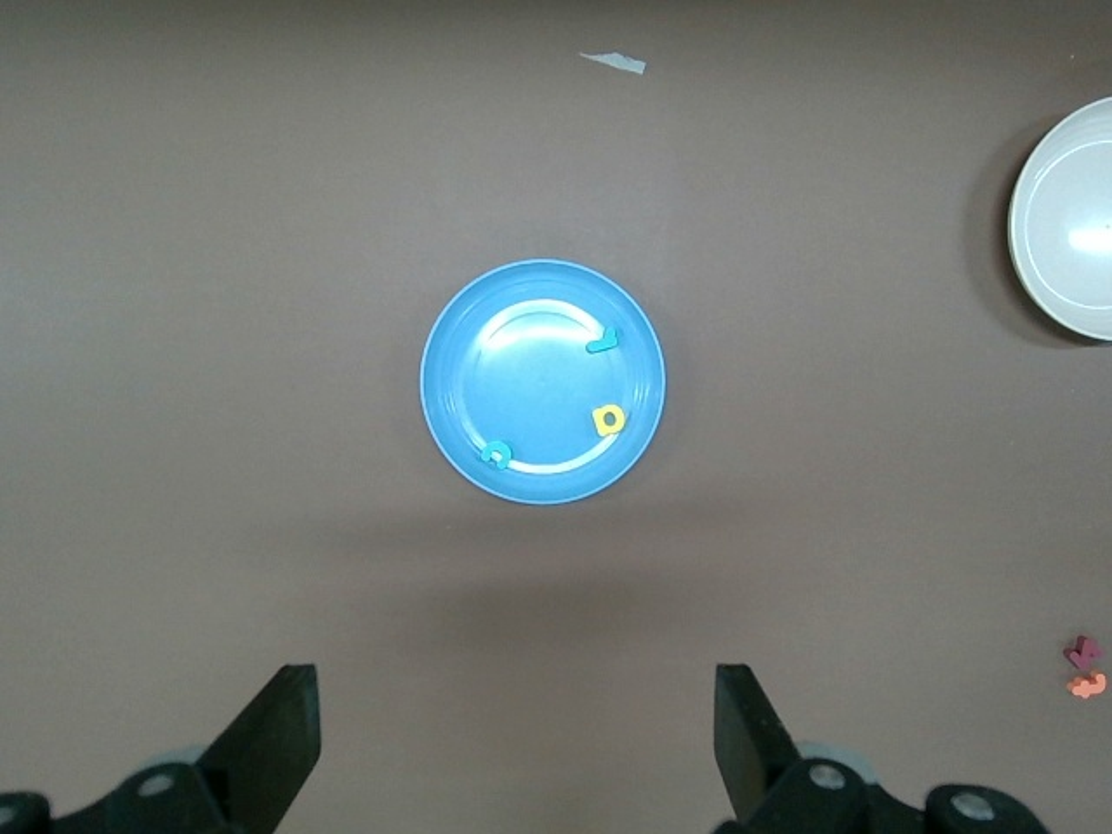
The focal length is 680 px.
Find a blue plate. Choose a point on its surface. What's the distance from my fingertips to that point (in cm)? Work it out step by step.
Where the fingertips would meet: at (519, 679), depth: about 16.4 cm
Blue plate: at (522, 374), depth: about 56.3 cm
Ahead = object depth - fingertip depth = 56.3 - 16.4 = 39.9 cm
Right of the fingertips: about -2.2 cm
Down from the fingertips: about -10.4 cm
Distance = sqrt(ahead^2 + right^2 + down^2) = sqrt(39.9^2 + (-2.2)^2 + (-10.4)^2) = 41.3 cm
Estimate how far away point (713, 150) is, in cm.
55.6
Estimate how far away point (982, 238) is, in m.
0.569
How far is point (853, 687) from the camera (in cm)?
59.5
